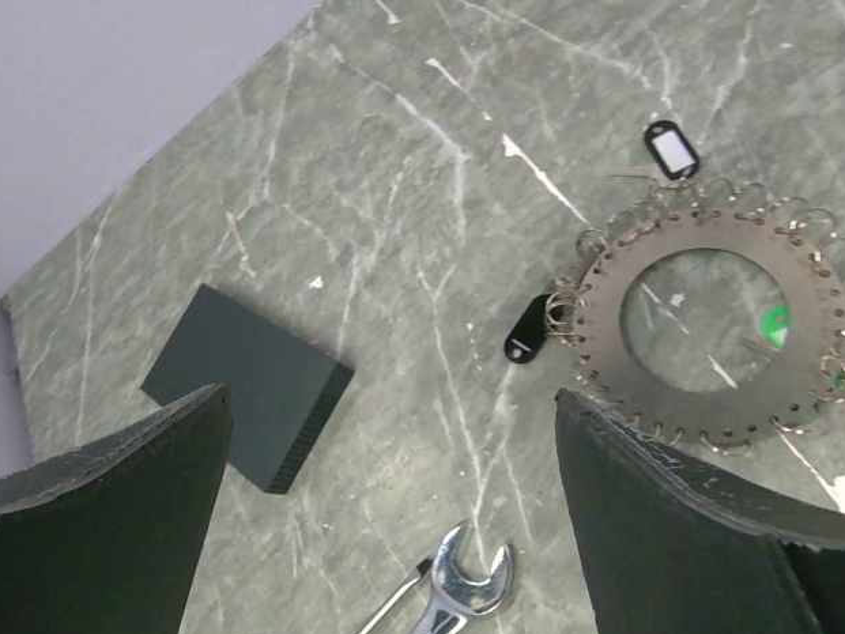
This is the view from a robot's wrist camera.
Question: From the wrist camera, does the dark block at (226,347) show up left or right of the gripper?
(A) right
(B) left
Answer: (B)

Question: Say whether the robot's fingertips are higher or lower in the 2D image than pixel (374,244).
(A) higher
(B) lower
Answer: (B)

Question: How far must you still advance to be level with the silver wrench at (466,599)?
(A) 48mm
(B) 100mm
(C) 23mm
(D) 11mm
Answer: (D)

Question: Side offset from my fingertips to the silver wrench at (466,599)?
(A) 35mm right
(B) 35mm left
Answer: (A)

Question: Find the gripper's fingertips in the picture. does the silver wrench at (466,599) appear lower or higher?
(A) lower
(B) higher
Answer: (A)

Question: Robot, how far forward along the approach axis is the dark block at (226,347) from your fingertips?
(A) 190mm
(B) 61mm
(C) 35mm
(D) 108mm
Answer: (A)

